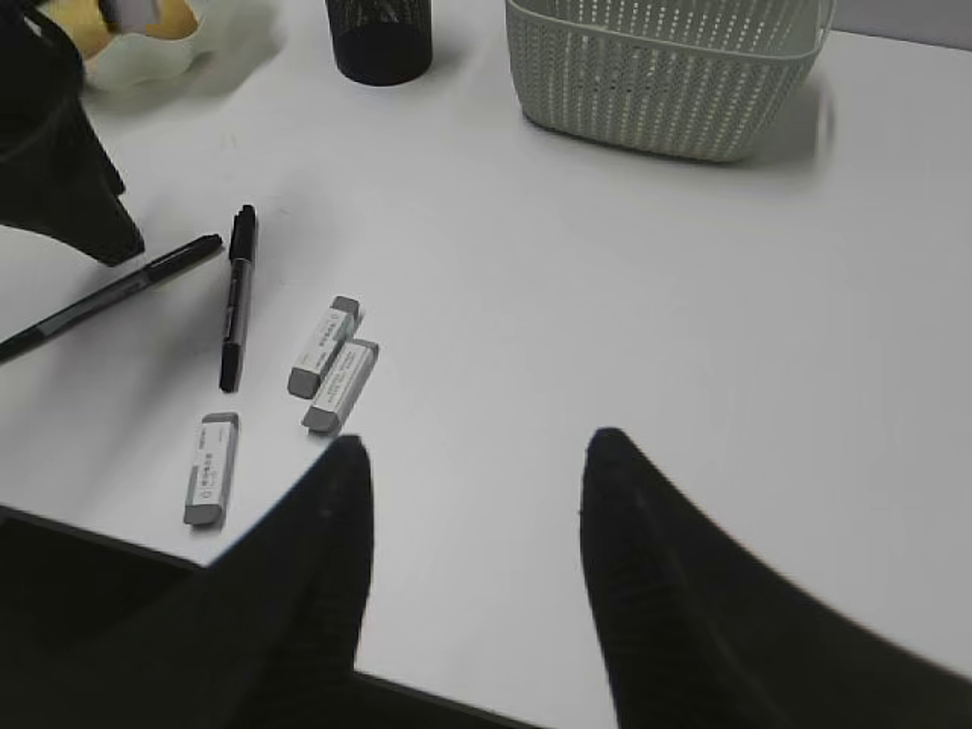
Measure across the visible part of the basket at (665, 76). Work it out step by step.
True size ≈ 17.6 cm
Edges: (514, 81), (802, 81)
Size in the image = 802 - 514 = 288 px
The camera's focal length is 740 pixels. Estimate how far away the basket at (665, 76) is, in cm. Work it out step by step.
Depth = focal length * true size / size in the image = 740 * 17.6 / 288 = 45.2 cm
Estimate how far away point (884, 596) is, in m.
0.318
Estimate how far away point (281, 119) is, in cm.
51.8
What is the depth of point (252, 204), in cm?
46.7
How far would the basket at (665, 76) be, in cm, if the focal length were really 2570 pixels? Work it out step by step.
Depth = focal length * true size / size in the image = 2570 * 17.6 / 288 = 157.1 cm
